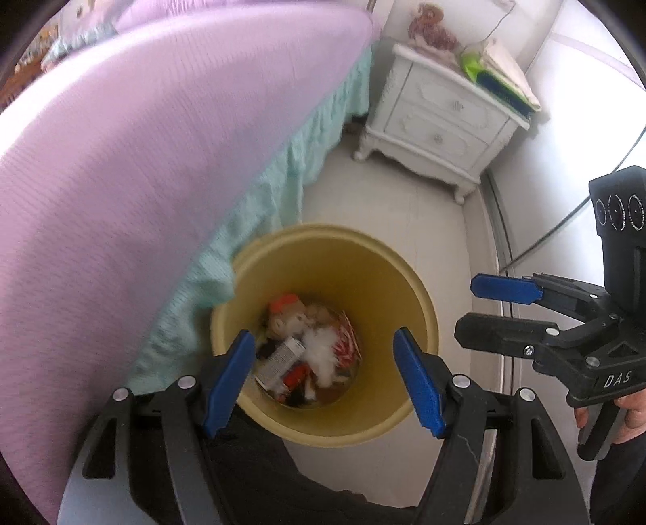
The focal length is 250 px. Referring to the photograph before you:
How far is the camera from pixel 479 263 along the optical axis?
717 millimetres

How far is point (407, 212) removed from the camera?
808mm

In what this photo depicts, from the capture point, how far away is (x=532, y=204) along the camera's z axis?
0.54m

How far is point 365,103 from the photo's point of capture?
2.240 ft

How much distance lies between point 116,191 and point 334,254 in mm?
305

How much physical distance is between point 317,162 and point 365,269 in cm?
34.8

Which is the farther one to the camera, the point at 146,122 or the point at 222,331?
the point at 222,331

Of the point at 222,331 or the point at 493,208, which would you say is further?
the point at 493,208

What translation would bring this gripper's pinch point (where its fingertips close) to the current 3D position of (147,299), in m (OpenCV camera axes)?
(-0.138, -0.012, 0.027)

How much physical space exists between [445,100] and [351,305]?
706mm

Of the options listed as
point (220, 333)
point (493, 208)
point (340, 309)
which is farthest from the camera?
point (493, 208)

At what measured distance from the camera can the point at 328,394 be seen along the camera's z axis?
452mm

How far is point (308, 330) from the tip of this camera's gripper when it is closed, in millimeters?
349

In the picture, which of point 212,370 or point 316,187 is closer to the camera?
point 212,370

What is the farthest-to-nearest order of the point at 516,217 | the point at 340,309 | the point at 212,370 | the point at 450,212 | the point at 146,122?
the point at 450,212 → the point at 516,217 → the point at 340,309 → the point at 146,122 → the point at 212,370

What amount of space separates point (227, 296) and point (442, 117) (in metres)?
0.83

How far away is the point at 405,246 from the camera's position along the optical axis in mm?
736

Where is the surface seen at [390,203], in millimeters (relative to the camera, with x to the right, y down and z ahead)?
(227, -228, 811)

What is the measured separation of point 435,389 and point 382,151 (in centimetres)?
90.5

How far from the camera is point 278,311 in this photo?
449mm

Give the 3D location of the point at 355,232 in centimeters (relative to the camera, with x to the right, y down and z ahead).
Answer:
(4.2, -5.2, 33.7)

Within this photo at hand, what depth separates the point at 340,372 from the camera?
0.47 meters

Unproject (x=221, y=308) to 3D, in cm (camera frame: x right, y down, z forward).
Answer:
(-10.9, 4.0, 24.6)

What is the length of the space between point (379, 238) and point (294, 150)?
44.9 cm

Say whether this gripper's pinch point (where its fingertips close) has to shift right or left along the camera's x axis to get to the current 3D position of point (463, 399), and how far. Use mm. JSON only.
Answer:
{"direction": "right", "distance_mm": 42}

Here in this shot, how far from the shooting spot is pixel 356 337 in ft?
1.61

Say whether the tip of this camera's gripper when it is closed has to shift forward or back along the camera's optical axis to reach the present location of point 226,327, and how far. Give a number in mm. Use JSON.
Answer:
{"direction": "forward", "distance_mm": 127}
